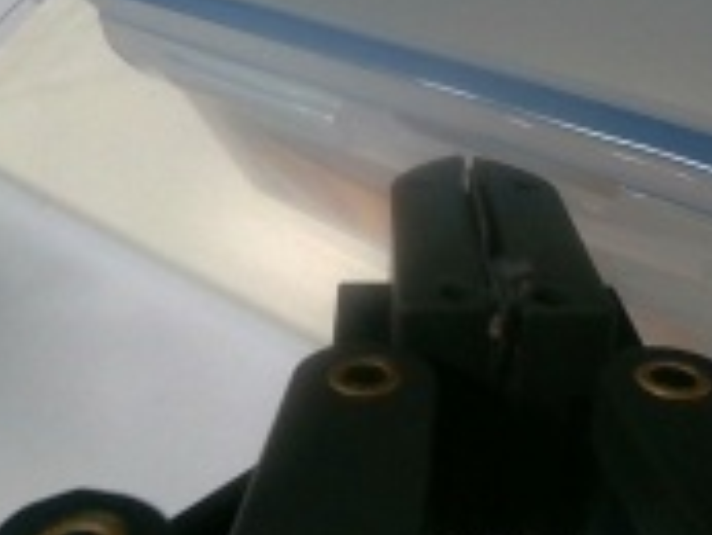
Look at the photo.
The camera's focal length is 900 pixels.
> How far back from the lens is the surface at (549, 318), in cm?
7.6 cm
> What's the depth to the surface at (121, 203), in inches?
8.6 in
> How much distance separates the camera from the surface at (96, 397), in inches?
8.1 in
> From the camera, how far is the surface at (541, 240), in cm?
8.6 cm
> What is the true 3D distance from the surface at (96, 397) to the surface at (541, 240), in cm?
14.5 cm
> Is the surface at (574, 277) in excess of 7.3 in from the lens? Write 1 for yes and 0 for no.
0
